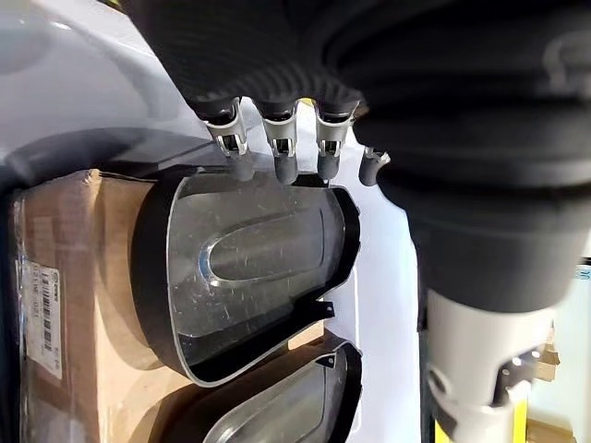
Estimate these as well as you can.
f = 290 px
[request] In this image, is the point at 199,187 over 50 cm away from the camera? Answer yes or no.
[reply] No
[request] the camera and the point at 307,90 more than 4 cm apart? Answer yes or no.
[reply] Yes
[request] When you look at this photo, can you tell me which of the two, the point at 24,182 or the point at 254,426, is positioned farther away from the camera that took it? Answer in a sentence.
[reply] Between the point at 24,182 and the point at 254,426, the greater distance from the camera belongs to the point at 254,426.
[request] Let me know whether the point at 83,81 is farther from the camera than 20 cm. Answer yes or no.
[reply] No
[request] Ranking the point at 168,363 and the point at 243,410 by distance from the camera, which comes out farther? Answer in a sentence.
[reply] From the camera's viewpoint, the farther of the point at 168,363 and the point at 243,410 is the point at 243,410.
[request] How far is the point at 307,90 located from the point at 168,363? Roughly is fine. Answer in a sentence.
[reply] A string stretched from the point at 307,90 to the point at 168,363 would measure 19 cm.
